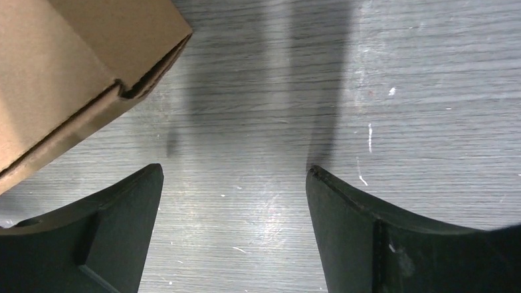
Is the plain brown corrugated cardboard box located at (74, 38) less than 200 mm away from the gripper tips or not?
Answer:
yes
